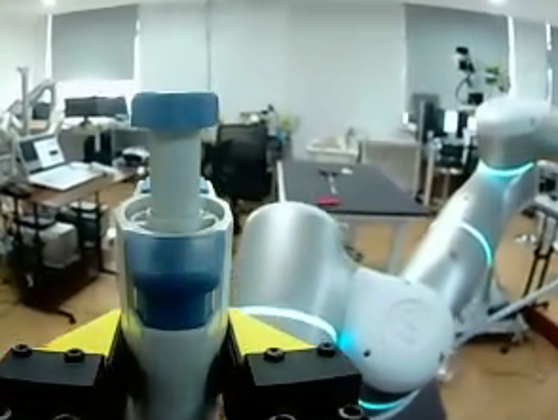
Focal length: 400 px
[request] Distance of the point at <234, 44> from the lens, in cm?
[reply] Around 496.7 cm
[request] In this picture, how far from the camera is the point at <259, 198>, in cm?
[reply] Around 316.7 cm
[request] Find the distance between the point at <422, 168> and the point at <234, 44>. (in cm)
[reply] Around 295.9 cm
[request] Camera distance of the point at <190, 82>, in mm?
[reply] Around 5151 mm
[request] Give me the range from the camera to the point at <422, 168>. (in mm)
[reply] Around 5097 mm
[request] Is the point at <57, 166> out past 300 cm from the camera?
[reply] No
